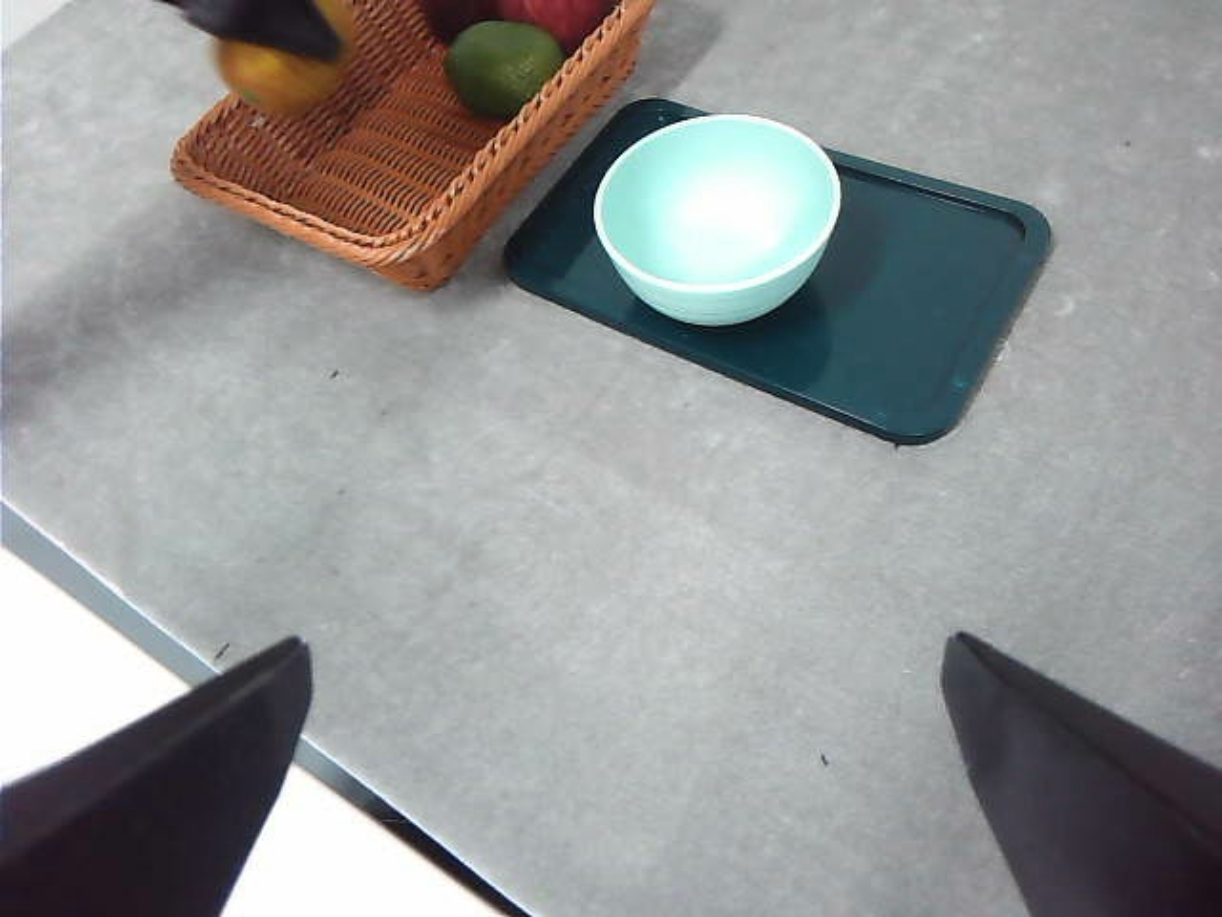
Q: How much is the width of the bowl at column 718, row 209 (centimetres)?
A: 12.1
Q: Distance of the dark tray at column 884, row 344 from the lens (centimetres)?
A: 43.3
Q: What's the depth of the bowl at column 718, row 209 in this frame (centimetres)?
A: 47.3
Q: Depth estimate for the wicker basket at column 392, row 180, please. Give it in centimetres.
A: 53.5
